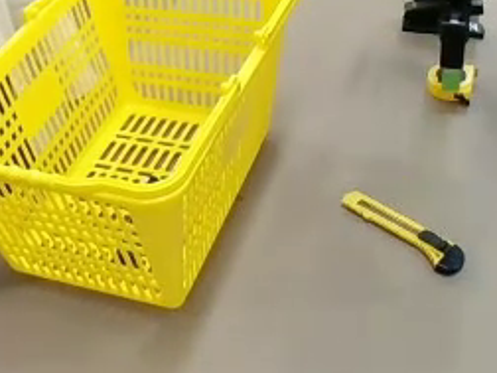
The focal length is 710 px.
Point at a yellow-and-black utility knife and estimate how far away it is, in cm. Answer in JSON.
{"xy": [442, 253], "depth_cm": 69.3}
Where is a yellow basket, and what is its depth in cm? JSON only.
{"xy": [99, 141], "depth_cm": 78.1}
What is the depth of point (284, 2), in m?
0.65
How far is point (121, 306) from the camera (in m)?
0.65
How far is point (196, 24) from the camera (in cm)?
74.0
